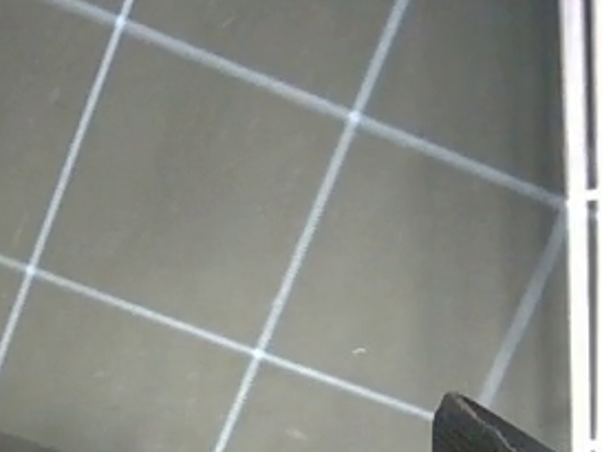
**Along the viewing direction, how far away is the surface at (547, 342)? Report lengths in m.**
The depth of the surface at (547, 342) is 0.395 metres.

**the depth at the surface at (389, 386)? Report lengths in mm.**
In camera coordinates, the surface at (389, 386) has a depth of 386 millimetres.

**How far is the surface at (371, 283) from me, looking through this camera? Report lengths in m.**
The range from the camera to the surface at (371, 283) is 0.381 metres.

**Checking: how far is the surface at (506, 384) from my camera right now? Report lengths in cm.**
From the viewpoint of this photo, the surface at (506, 384) is 39.4 centimetres away.

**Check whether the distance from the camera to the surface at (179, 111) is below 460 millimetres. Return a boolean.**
True

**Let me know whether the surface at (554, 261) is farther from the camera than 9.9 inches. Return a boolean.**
True

